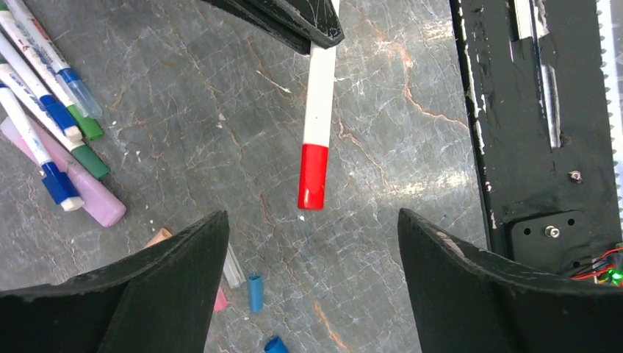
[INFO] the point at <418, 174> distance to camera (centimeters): 28.0
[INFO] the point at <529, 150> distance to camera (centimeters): 27.8
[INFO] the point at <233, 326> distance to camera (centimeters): 28.9
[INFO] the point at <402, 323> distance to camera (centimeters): 29.4
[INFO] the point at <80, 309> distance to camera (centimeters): 5.6
